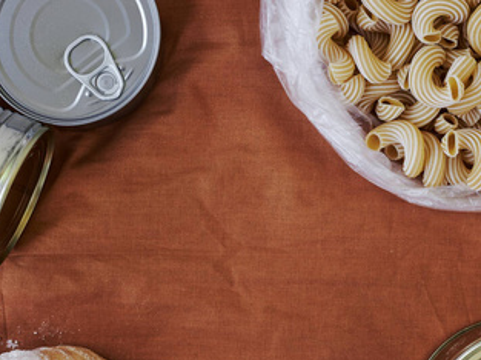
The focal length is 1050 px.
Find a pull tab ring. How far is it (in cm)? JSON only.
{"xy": [102, 74], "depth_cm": 51.2}
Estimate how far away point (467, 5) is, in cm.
48.4
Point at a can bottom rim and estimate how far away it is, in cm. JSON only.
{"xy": [17, 196], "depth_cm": 53.2}
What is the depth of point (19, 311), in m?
0.538
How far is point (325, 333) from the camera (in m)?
0.533
